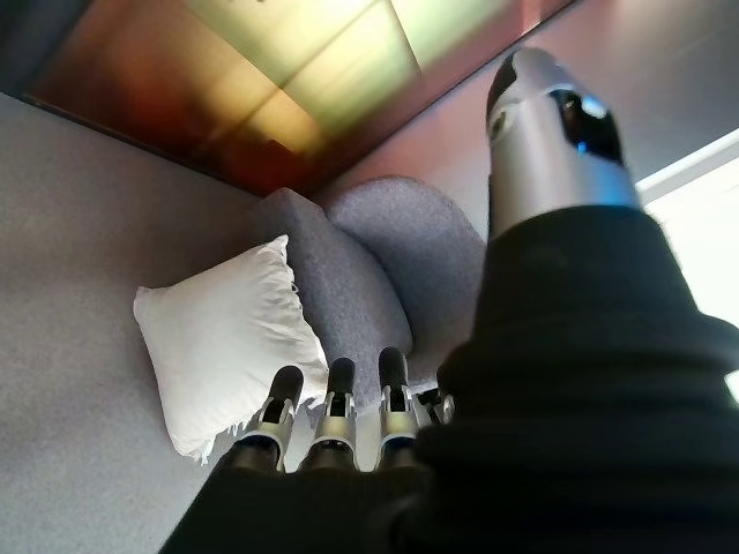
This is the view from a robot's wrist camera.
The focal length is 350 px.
<question>The surface at 99,332 is how far from the surface at 663,53? Answer in feet. Number only.</question>
<answer>6.4</answer>
<question>Let me check the distance from the surface at 246,90 to the surface at 280,98. Answer in feet. Number only.</question>
<answer>0.4</answer>
<question>From where this photo was taken, how far away is the surface at 99,332? Answer in feet. Number only.</question>
<answer>2.5</answer>
<question>Which has the larger distance to the camera, the surface at 280,98 or the surface at 407,94?</question>
<answer>surface at 407,94</answer>
<question>What's the distance to the surface at 663,53 from the camera position? Answer in feet. Number only.</question>
<answer>4.1</answer>
